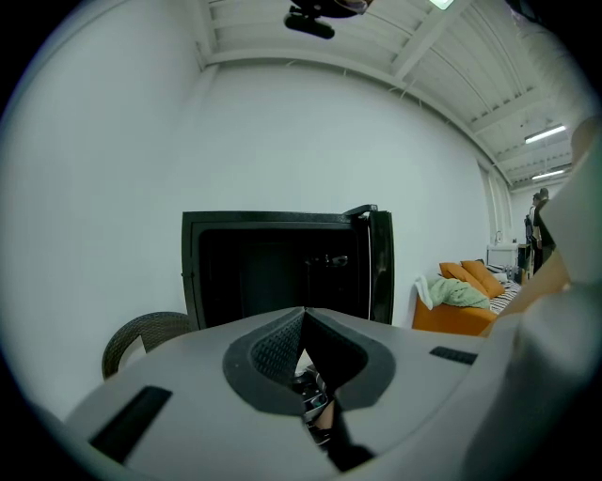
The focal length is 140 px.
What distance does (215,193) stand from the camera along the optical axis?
718 mm

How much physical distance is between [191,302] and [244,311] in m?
0.351

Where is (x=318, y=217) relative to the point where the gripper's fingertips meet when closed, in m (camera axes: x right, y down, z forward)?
(0.023, -0.095, 0.164)

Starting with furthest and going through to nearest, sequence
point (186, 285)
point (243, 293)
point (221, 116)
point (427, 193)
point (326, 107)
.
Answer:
point (427, 193)
point (326, 107)
point (221, 116)
point (243, 293)
point (186, 285)

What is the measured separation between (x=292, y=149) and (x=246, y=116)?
43.3 centimetres

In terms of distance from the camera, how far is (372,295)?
261mm

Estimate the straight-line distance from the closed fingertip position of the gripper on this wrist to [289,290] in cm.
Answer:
47.4

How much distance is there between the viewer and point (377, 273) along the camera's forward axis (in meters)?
0.261

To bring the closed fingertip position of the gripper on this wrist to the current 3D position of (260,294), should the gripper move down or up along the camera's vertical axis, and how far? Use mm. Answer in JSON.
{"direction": "down", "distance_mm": 168}

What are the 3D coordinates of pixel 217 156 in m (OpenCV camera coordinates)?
(-0.517, -0.504, 0.723)

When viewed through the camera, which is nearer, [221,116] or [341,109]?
[221,116]

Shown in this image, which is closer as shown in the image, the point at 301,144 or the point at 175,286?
the point at 175,286

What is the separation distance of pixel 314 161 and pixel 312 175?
10.2 cm

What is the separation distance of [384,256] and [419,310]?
1.152 metres

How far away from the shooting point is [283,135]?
79.5cm

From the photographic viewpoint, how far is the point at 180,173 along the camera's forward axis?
0.678m

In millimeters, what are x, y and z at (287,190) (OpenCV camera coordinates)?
(-86, -278, 787)

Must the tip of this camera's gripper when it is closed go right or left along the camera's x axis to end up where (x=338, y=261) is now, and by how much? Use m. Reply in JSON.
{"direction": "right", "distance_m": 0.077}

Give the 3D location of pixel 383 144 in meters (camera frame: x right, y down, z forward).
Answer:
(0.645, -0.754, 0.919)

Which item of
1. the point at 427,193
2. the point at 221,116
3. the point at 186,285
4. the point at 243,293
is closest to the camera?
the point at 186,285

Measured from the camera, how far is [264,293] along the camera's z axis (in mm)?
529

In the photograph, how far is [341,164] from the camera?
84.9 cm

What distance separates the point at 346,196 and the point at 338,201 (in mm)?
69

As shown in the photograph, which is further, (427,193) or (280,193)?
(427,193)

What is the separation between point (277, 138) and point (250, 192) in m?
0.399

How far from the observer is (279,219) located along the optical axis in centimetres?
25.3

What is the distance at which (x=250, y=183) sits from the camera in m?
0.754
